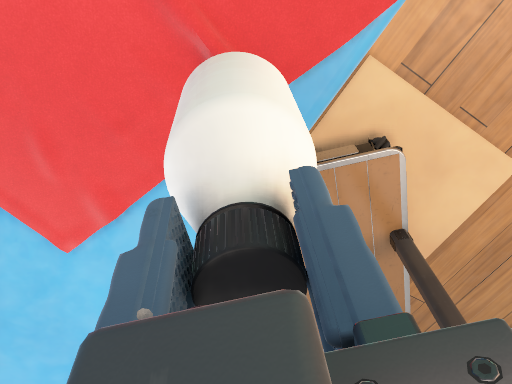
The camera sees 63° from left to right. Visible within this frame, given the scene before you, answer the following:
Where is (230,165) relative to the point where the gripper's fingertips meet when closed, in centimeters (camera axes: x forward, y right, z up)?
(0.5, -0.4, 1.8)

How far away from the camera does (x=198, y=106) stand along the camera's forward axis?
190 mm

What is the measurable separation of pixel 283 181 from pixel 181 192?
0.04 metres

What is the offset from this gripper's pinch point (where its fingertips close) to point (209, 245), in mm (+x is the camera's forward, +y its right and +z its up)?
(-25, -9, -9)

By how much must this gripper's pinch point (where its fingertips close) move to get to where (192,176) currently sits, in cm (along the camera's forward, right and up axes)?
(1.3, -2.0, 1.4)

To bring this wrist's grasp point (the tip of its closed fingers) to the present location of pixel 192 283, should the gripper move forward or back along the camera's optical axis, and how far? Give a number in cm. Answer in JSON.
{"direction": "back", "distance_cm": 2.7}

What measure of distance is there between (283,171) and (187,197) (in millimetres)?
41

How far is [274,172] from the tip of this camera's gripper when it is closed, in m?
0.02

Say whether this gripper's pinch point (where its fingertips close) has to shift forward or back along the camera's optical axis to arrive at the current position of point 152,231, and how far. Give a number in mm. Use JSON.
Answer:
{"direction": "back", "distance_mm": 25}

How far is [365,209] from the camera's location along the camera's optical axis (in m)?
1.21

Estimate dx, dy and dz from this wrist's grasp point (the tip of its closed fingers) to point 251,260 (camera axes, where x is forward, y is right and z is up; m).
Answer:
(-0.031, 0.005, -0.013)

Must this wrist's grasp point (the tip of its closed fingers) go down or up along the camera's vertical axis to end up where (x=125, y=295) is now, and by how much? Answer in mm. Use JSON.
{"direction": "down", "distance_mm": 19}

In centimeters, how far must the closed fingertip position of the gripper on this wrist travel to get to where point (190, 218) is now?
2.6

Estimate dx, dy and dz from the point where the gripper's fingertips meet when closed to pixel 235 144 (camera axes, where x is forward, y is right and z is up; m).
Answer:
(0.011, -0.002, 0.027)

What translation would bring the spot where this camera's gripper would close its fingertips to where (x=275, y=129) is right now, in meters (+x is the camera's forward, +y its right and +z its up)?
(0.021, 0.015, 0.035)

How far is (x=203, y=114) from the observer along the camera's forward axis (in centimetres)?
18.4

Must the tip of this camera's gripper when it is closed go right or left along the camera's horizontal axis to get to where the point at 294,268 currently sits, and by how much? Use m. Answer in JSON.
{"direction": "right", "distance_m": 0.018}

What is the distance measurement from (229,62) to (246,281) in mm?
151

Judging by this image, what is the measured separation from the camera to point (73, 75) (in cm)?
39.7

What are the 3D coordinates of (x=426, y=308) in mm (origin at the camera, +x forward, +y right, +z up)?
(1644, 670, -458)
